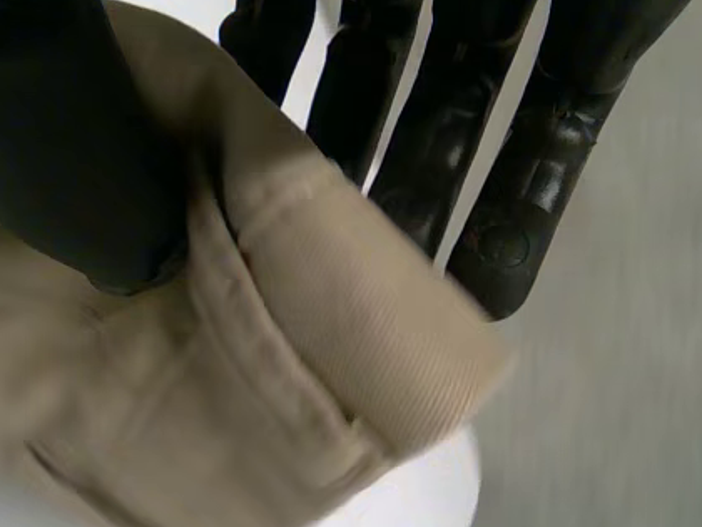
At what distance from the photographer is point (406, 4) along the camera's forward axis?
5.43 inches

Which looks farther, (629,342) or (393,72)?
(629,342)

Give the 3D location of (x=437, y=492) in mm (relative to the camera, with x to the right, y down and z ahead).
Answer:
(69, 184, 528)

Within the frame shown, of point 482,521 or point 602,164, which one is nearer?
point 602,164

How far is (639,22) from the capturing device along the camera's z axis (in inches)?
4.37

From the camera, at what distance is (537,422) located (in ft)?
2.246

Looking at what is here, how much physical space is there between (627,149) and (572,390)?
233 mm

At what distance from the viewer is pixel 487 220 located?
125 mm

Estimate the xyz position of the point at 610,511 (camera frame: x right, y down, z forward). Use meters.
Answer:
(0.262, 0.251, 0.679)

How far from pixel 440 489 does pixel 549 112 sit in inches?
18.19

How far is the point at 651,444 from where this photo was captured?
0.651 metres

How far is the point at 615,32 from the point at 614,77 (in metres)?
0.010

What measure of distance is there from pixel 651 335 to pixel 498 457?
198mm

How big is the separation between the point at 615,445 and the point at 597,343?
107mm

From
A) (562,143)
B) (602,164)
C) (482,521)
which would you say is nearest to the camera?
(562,143)

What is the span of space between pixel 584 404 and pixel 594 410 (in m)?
0.011

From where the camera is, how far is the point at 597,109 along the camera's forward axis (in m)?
0.126

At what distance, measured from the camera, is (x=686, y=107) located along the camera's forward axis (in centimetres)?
58.1

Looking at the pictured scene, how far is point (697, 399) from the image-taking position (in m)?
0.628

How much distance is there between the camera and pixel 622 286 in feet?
2.060

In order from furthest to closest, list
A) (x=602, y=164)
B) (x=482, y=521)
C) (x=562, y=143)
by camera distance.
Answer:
(x=482, y=521), (x=602, y=164), (x=562, y=143)

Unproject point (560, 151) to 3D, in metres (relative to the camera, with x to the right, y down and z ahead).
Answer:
(0.038, -0.020, 0.125)

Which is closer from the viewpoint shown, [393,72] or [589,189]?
[393,72]
